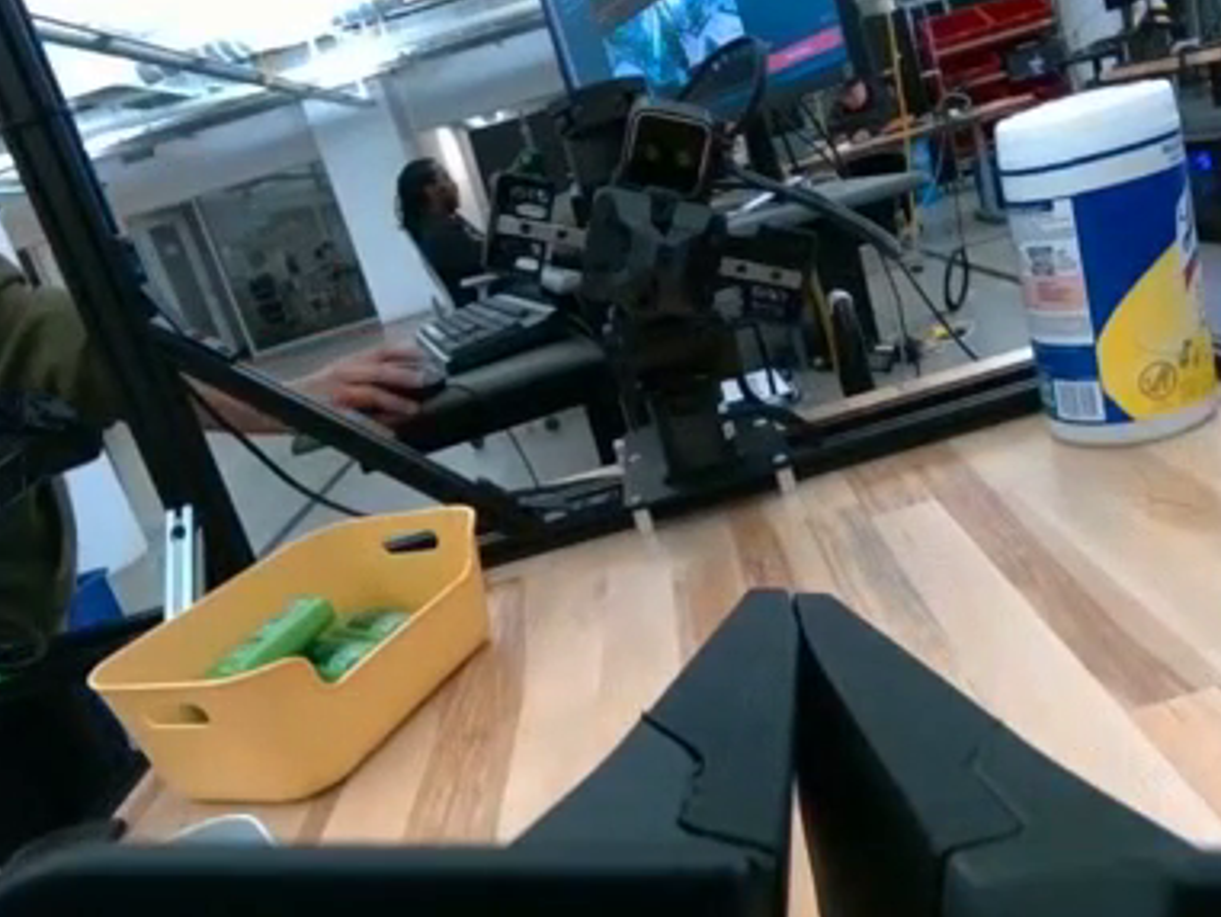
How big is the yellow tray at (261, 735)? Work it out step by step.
Physical size ≈ 20.6 cm
Opposite edges: (154, 765), (475, 559)
Size in pixels = √((475 − 154)² + (765 − 559)²) = 381 px
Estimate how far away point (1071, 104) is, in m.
0.629
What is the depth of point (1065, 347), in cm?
65.4
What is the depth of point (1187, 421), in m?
0.650
